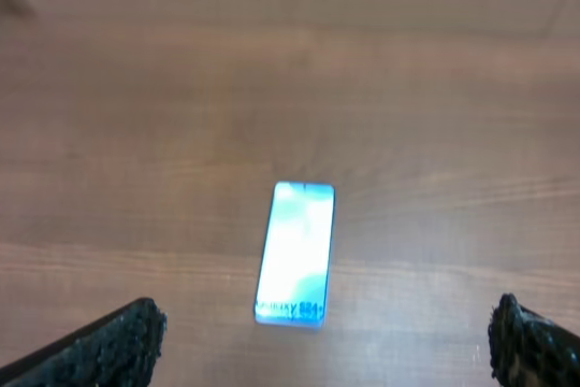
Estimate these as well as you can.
**Question:** Is the phone seen at [293, 275] positioned to the left or right of the gripper in this frame?
**Answer:** left

**Question:** How far forward along the gripper's pointing direction does the phone seen at [293, 275] sit relative to the gripper's fingertips?
**Answer:** ~229 mm

